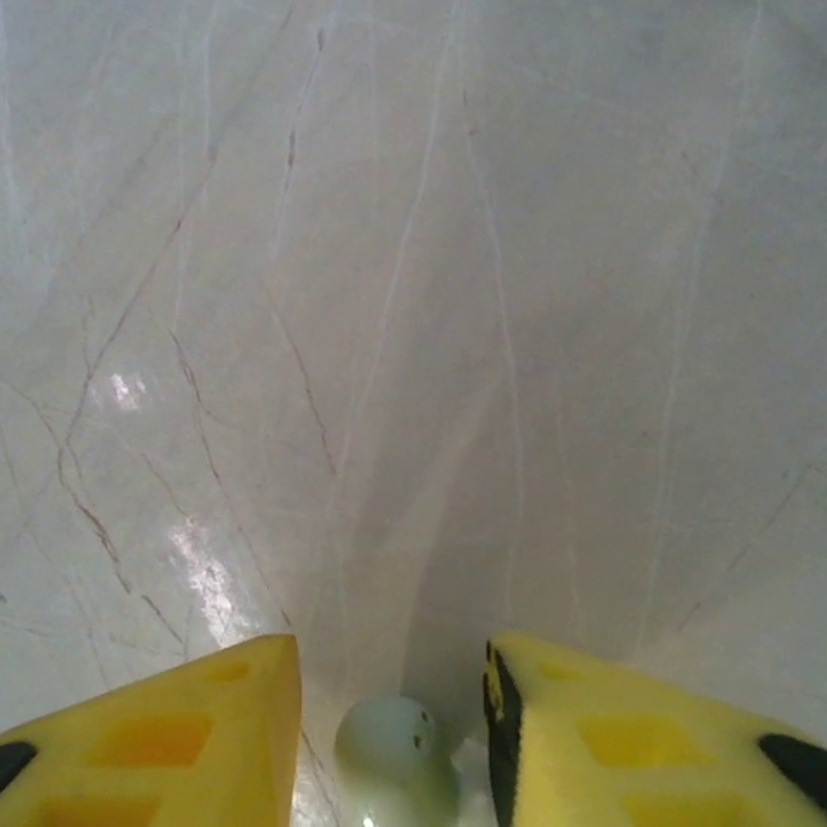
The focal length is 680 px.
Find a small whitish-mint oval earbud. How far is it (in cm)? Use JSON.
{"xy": [398, 779], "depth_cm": 8.5}
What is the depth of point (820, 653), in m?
0.09
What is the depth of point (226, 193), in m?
0.10
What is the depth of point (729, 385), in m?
0.09
